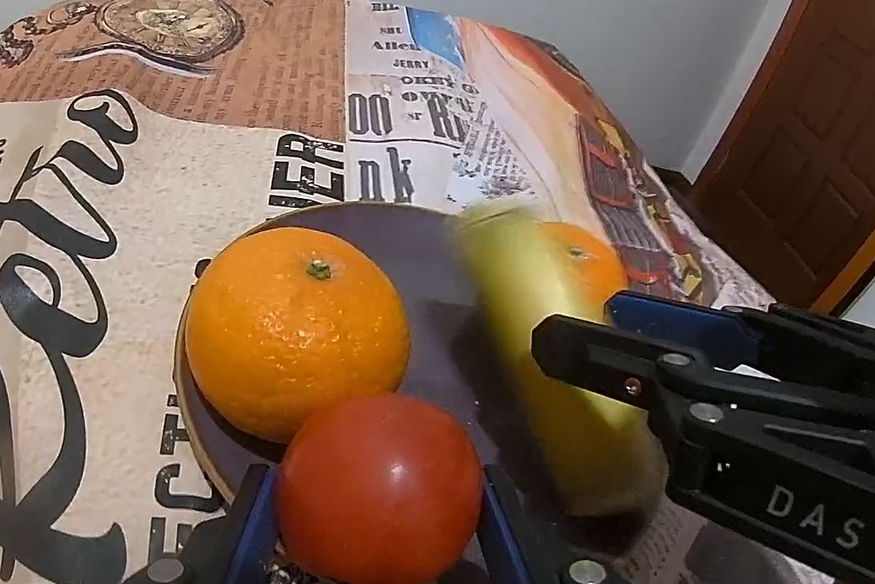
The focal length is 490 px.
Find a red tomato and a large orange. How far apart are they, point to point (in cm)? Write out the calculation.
Red tomato: pixel (378, 488), depth ≈ 9.4 cm
Large orange: pixel (297, 334), depth ≈ 12.4 cm
Difference across the image ≈ 3.7 cm
Depth difference = 12.4 - 9.4 = 3.0 cm
Distance = √(difference across the image² + depth difference²) = √(3.7² + 3.0²) = 4.8 cm
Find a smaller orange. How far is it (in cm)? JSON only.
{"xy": [586, 257], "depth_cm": 19.4}
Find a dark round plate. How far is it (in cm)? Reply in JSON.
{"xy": [378, 229], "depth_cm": 22.9}
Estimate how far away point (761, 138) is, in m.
1.389
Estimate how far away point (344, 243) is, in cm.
14.6
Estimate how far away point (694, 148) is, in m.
1.733
